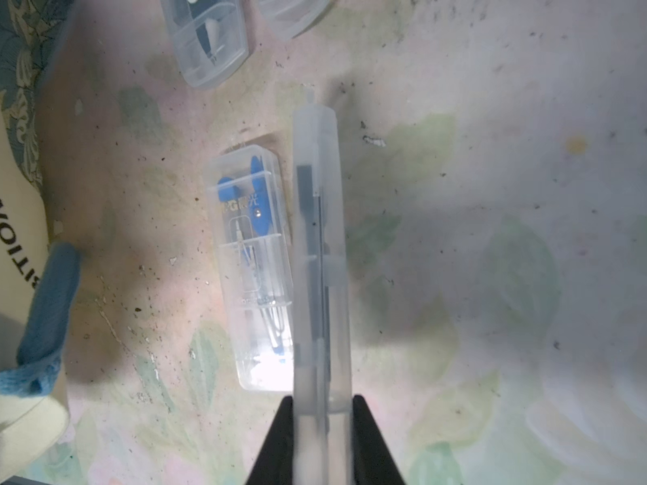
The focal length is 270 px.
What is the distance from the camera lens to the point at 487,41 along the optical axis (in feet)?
0.39

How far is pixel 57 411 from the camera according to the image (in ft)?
0.53

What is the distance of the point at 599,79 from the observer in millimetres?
109

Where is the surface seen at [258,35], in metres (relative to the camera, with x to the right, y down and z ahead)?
(-0.036, -0.106, 0.152)

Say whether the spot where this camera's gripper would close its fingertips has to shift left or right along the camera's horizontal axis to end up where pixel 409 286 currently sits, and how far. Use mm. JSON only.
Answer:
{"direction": "right", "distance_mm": 44}

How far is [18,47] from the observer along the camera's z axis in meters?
0.19

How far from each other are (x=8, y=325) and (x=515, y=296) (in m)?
0.24

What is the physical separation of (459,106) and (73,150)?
27.1 cm

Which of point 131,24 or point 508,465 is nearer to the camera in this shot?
point 508,465

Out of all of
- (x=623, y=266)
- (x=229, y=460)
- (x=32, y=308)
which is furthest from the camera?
(x=229, y=460)

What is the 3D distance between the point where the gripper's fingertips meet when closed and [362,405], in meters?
0.02

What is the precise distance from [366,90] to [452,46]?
0.130ft

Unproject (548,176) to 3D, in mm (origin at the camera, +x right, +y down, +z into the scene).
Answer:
(93, -25, 116)

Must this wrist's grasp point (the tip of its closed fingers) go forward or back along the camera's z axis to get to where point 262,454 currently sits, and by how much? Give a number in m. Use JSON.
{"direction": "back", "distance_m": 0.026}

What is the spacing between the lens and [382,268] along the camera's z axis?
0.14 metres

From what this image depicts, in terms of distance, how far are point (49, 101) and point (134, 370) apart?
21.1 centimetres

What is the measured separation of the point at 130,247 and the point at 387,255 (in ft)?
0.61

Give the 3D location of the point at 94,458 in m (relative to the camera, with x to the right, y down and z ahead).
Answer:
(-0.204, 0.179, 0.231)

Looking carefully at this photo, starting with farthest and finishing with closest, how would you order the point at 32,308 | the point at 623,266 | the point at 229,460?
the point at 229,460, the point at 32,308, the point at 623,266

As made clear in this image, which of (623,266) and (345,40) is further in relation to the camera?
(345,40)

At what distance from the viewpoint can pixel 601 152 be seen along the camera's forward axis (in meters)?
0.11

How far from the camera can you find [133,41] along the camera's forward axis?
182mm

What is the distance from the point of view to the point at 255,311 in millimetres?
149

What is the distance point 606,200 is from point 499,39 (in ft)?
0.24

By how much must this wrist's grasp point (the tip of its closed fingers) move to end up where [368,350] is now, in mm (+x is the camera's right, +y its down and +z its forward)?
(26, 0, 50)

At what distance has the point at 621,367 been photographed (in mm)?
111

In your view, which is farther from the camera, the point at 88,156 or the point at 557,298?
the point at 88,156
